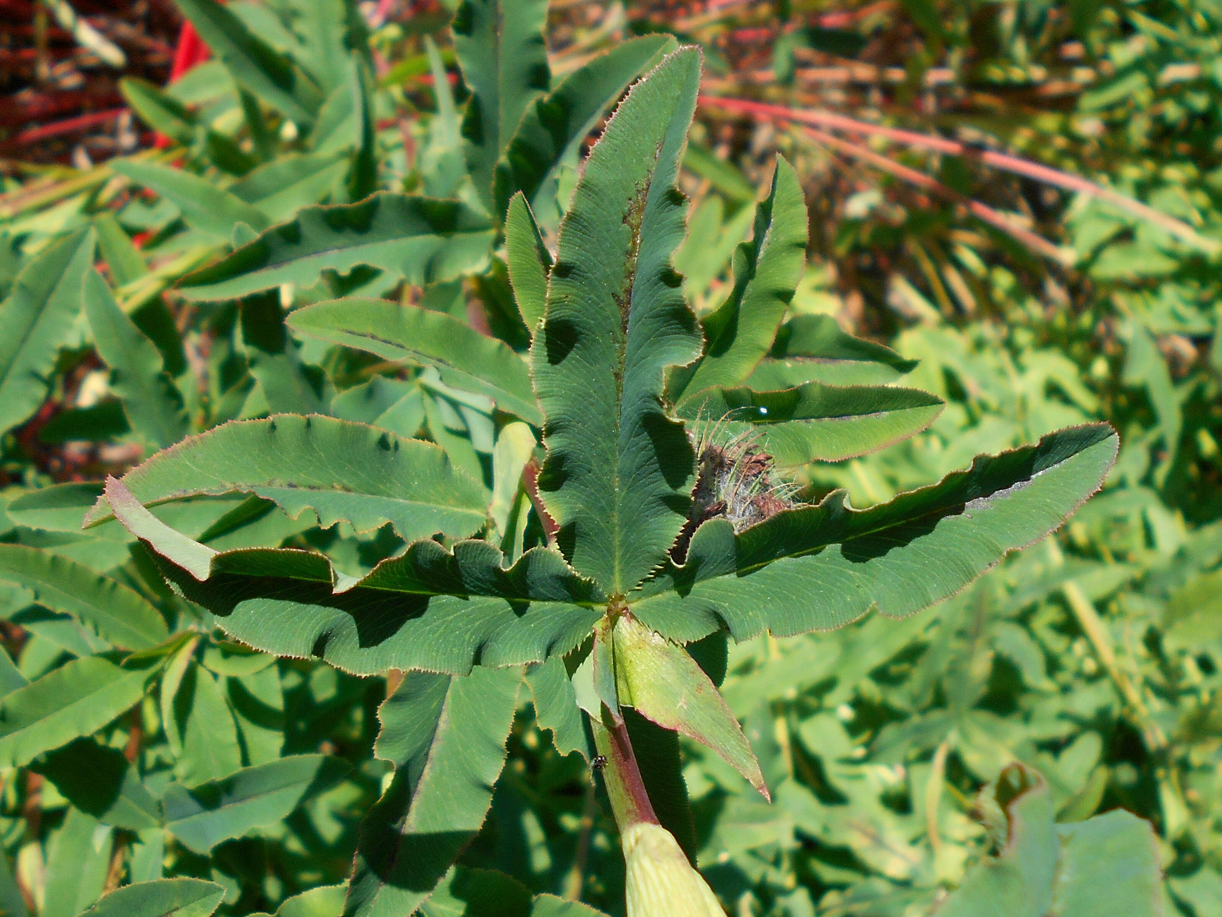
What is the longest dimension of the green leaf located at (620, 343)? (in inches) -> 2 in
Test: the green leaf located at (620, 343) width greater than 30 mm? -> no
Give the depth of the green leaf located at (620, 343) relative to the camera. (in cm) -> 12 cm
